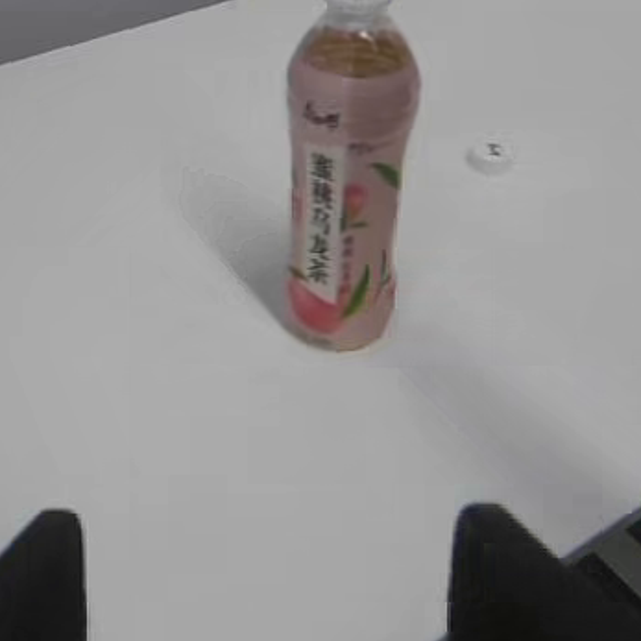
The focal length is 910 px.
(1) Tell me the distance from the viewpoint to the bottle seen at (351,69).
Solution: The camera is separated from the bottle by 0.395 metres.
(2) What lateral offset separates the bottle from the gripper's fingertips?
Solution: The sideways correction needed to align the end effector with the bottle is 0.041 metres to the right.
